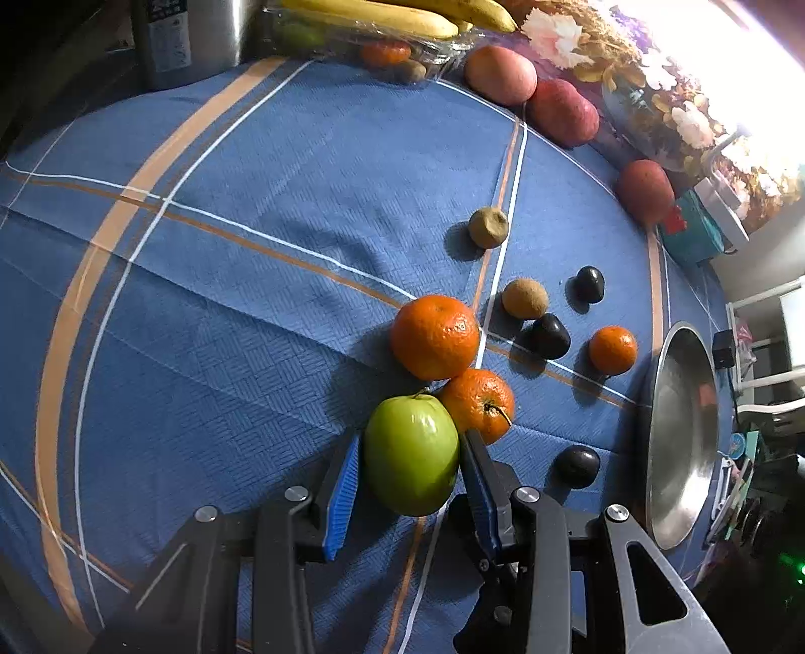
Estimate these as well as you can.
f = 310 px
Would it be incorrect to say the green fruit at 409,436 sits farther from the lens than the small brown fruit at 524,296? Answer: yes
If a depth map placed the small brown fruit at 524,296 at the distance where the green fruit at 409,436 really is, would the mapped distance for the small brown fruit at 524,296 be too low or too high? Answer: too low
